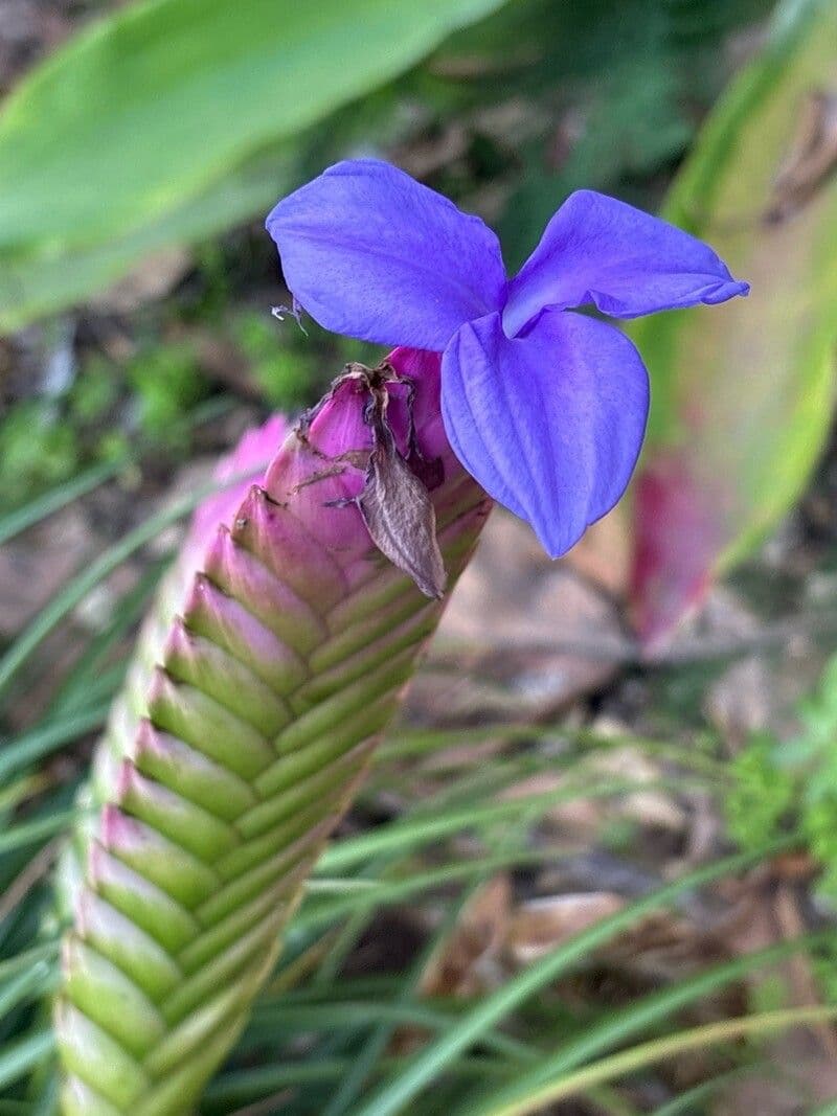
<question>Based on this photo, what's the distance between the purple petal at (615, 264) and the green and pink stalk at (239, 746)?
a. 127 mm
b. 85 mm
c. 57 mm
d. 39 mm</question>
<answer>b</answer>
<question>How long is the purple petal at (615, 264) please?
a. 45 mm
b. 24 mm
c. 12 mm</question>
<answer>b</answer>
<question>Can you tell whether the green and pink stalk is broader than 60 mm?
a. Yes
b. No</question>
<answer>b</answer>
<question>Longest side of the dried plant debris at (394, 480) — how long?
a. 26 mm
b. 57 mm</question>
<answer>a</answer>
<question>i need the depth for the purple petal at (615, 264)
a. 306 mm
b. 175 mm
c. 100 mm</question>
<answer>b</answer>
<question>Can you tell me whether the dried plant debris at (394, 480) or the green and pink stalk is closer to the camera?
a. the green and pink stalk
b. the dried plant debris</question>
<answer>b</answer>
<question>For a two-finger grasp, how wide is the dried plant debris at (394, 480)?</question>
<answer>11 mm</answer>
